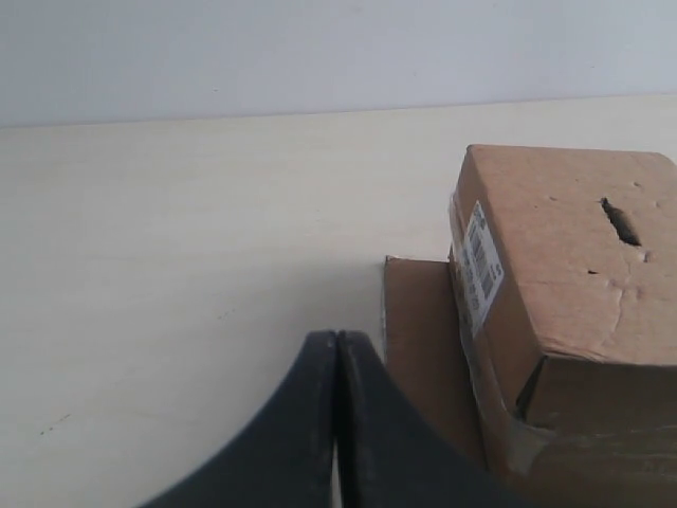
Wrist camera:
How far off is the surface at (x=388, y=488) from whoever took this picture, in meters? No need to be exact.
0.06 meters.
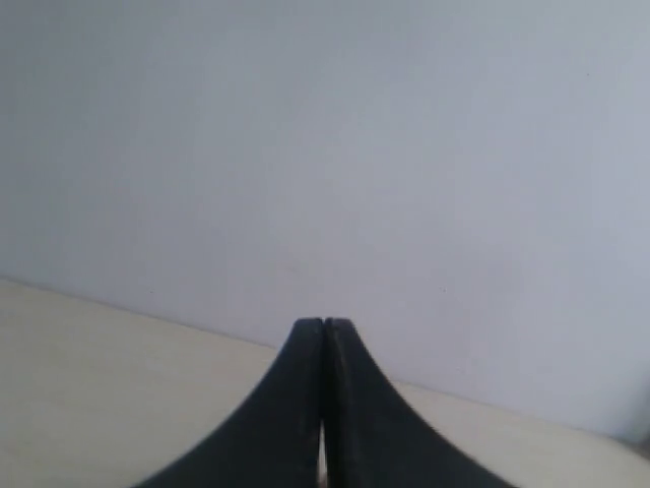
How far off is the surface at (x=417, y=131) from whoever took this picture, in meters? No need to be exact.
0.66 meters.
